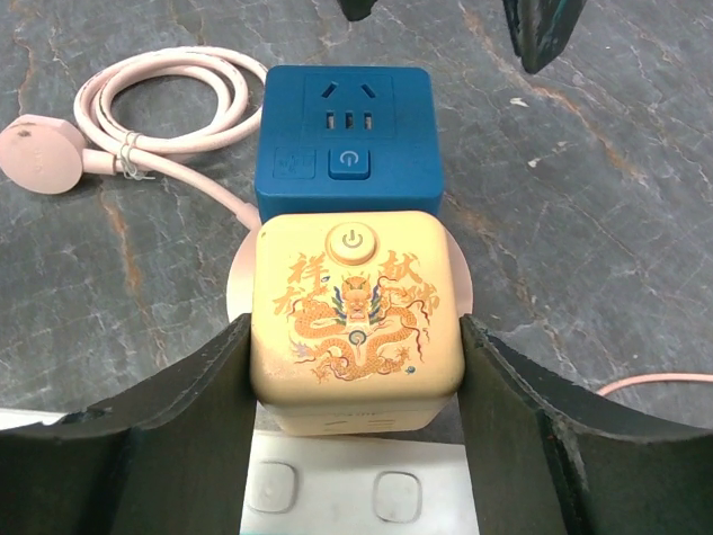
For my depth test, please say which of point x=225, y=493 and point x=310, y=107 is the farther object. Point x=310, y=107.
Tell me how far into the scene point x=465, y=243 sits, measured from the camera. Approximately 24.4 centimetres.
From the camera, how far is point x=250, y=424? Approximately 12.8 centimetres.
